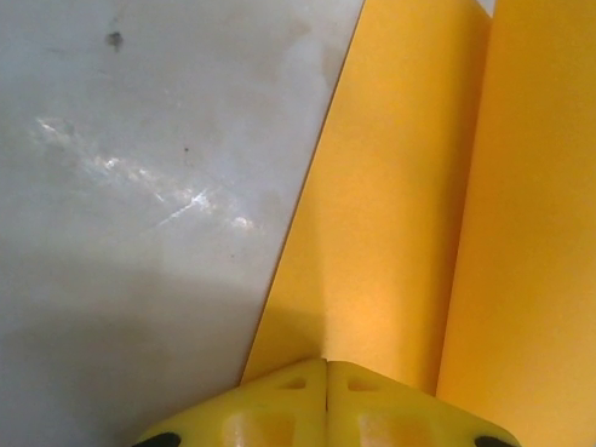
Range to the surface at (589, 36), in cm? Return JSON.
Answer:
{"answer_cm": 7.5}
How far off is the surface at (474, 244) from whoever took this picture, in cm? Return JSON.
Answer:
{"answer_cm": 10.1}
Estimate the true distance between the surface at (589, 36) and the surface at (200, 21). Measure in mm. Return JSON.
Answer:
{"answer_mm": 63}
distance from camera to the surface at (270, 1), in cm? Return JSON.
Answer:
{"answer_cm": 6.7}
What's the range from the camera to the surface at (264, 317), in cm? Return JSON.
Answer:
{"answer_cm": 8.2}
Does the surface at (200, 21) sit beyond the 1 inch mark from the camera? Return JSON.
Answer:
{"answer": true}
